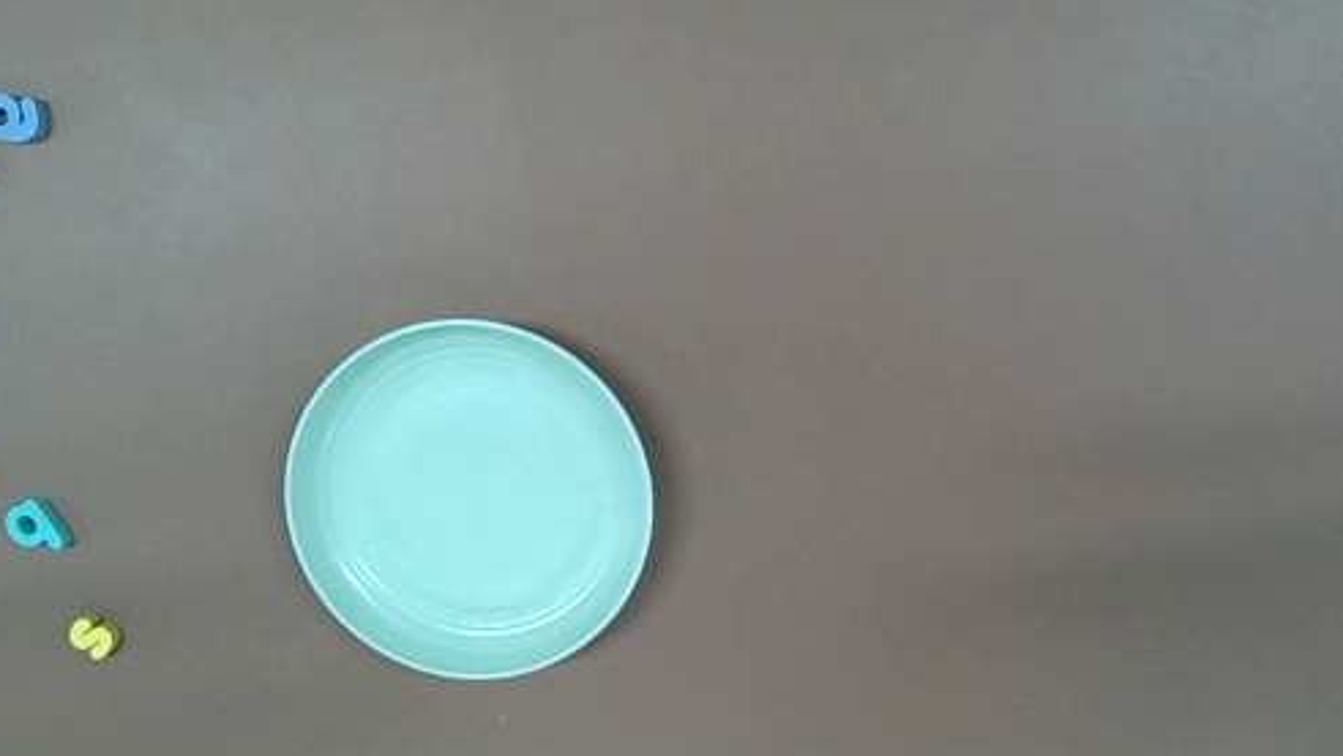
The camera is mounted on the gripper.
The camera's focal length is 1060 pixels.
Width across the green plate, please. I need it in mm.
198 millimeters.
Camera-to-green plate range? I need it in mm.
584 millimeters.
